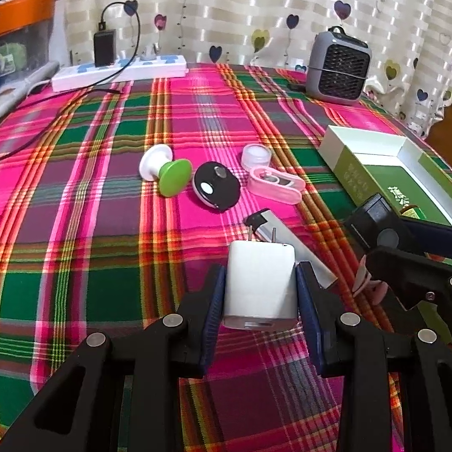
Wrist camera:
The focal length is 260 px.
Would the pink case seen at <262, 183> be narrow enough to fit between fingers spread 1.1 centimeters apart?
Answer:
No
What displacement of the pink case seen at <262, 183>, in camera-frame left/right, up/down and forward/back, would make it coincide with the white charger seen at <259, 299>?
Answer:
Left by 0.3 centimeters, down by 5.6 centimeters, back by 10.9 centimeters
